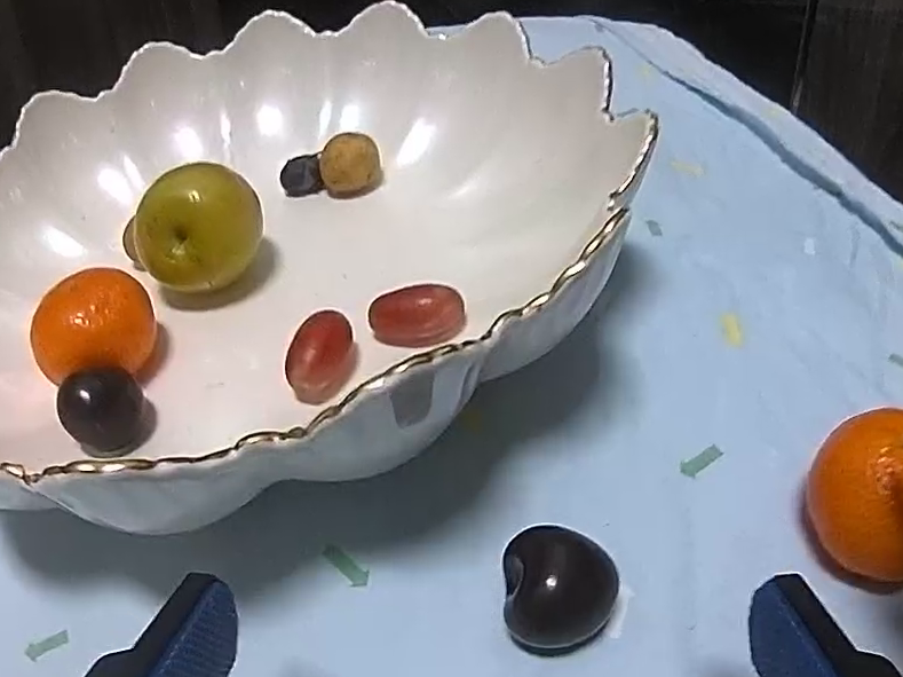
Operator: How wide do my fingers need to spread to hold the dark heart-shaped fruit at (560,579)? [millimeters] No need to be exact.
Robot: 25mm
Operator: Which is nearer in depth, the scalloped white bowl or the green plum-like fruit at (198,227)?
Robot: The green plum-like fruit
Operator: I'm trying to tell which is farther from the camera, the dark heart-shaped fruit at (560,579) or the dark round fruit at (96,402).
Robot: The dark round fruit
